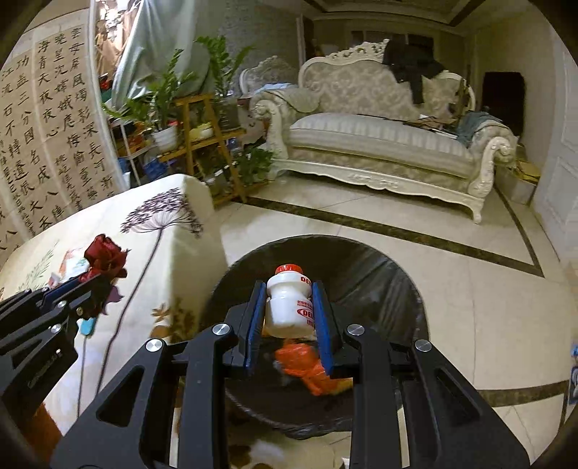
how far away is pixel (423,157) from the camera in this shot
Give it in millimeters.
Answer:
1106
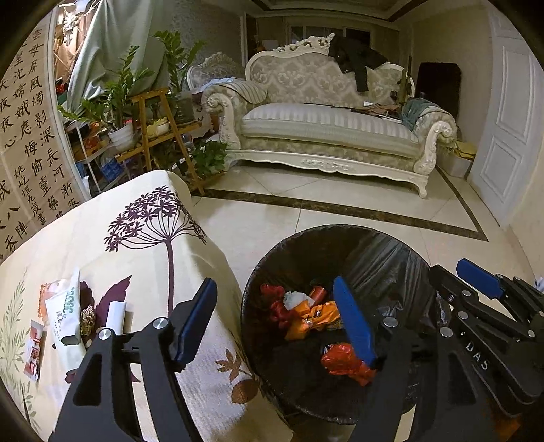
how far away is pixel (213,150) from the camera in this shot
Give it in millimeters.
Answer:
1304
